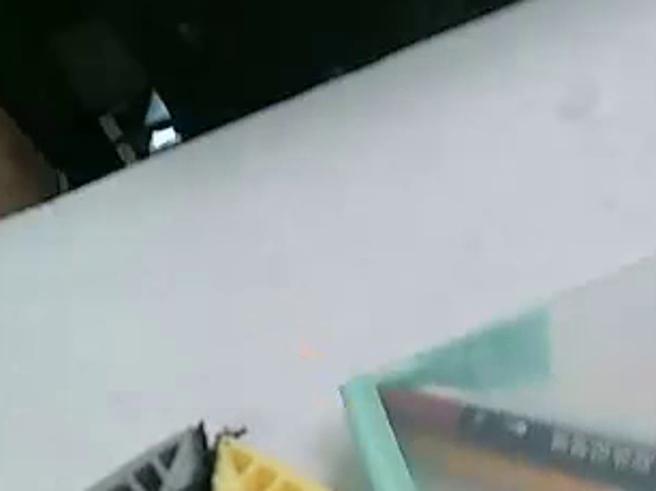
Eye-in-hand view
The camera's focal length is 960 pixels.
The spot at column 394, row 355 and the spot at column 588, row 131: distance?
(A) 0.075 m (B) 0.134 m
=> (B) 0.134 m
If you stretched a string from the spot at column 184, row 86 straight to the spot at column 255, row 139, how long would it be?
(A) 0.284 m (B) 0.145 m (C) 0.553 m
=> (B) 0.145 m
Distance of the spot at column 586, row 278 relative to the spot at column 436, row 167?
(A) 0.311 m (B) 0.114 m (C) 0.515 m (D) 0.188 m
=> (B) 0.114 m
Compute the depth of the spot at column 586, row 278 in camera coordinates.
(A) 0.323 m (B) 0.479 m (C) 0.217 m (D) 0.146 m
=> (A) 0.323 m
Checking: how far is the spot at column 394, row 355 from my camera right now?
(A) 0.071 m (B) 0.153 m (C) 0.033 m (D) 0.330 m
=> (D) 0.330 m
Camera distance of the spot at column 436, row 167?
(A) 0.420 m (B) 0.270 m
=> (A) 0.420 m
Determine whether the spot at column 588, row 131 is positioned at a distance of less than 0.6 m from the camera.
(A) Yes (B) No
=> (A) Yes
How much distance separates the camera from the spot at column 588, row 22?
(A) 3.398 m (B) 1.758 m (C) 0.470 m (D) 0.909 m
=> (C) 0.470 m
